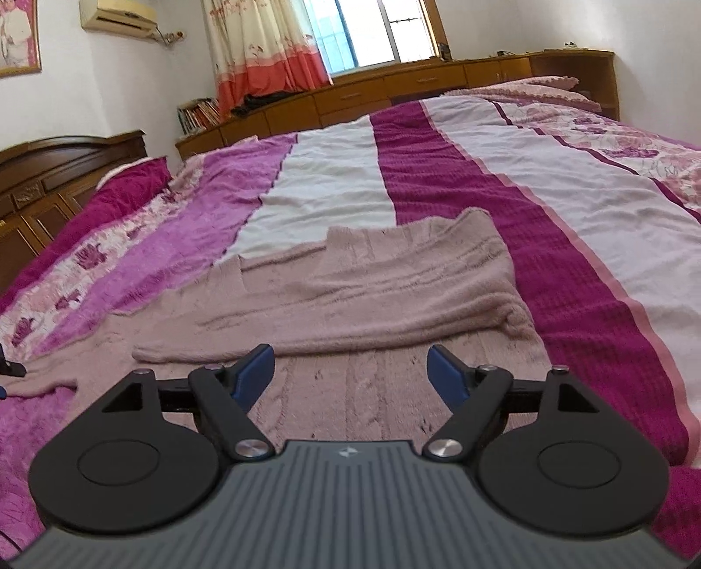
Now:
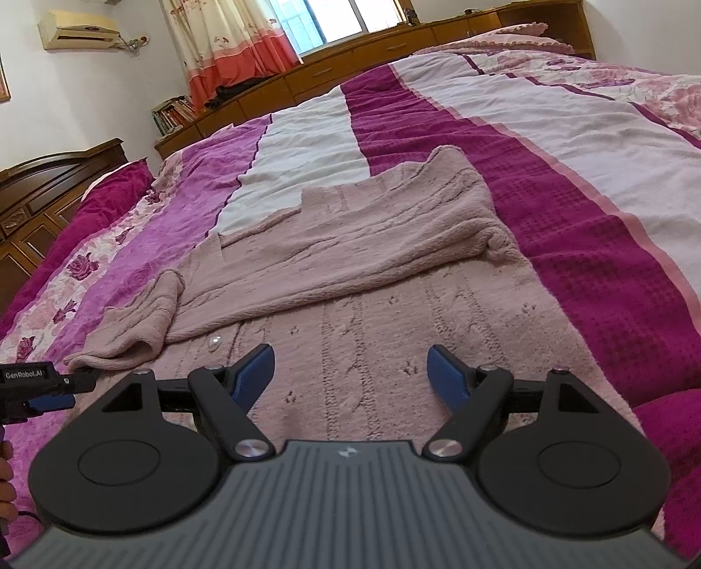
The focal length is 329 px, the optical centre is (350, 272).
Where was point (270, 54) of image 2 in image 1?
[302, 70]
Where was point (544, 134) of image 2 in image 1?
[567, 205]
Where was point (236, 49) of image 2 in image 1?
[269, 60]
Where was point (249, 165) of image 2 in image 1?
[271, 184]
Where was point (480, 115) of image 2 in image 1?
[507, 173]
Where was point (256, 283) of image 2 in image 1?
[280, 319]
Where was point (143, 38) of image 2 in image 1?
[180, 34]
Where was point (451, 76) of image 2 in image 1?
[480, 123]
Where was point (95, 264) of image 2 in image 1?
[103, 255]
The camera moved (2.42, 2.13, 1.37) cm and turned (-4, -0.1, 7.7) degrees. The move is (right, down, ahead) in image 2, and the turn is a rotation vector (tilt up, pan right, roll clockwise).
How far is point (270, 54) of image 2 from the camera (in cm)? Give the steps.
Match in image 1: (302, 70)
Lens distortion: too large to triangulate
Estimated depth ≈ 207.1 cm
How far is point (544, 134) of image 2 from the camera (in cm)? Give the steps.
Match in image 1: (567, 205)
Lens distortion: too large to triangulate
Estimated depth ≈ 30.3 cm
